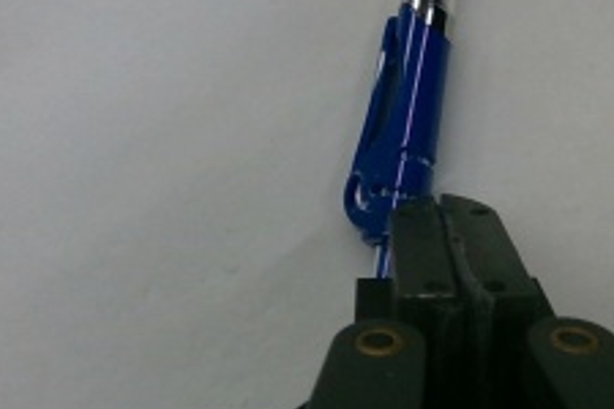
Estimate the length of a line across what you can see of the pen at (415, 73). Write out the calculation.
Actual size ≈ 1.4 cm
Edge pixels: (378, 64), (444, 81)
Size in pixels = √((444 - 378)² + (81 - 64)²) = 68 px
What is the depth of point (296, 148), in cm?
12.6
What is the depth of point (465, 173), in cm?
12.0
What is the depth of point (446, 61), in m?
0.125
